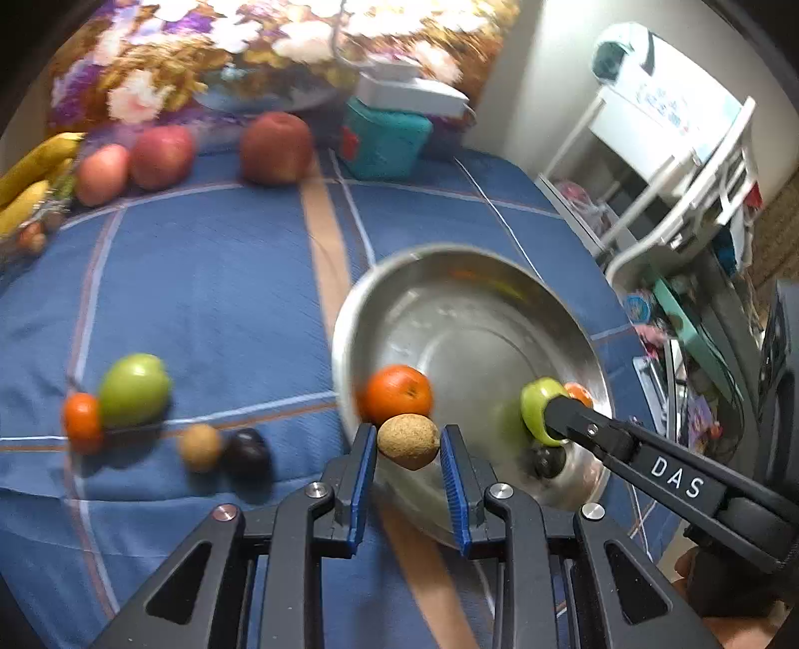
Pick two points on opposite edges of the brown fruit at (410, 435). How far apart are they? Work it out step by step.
True size ≈ 2.2 cm
Endpoints: (395, 462), (423, 416)
Apparent size = √((423 − 395)² + (462 − 416)²) = 54 px
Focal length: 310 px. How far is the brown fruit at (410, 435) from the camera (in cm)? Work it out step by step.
Depth = focal length × true size / apparent size = 310 × 2.2 / 54 = 12.6 cm
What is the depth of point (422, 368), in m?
0.216
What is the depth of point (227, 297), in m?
0.184
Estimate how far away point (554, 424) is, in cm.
14.3
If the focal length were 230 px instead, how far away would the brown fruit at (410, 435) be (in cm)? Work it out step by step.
Depth = focal length × true size / apparent size = 230 × 2.2 / 54 = 9.4 cm
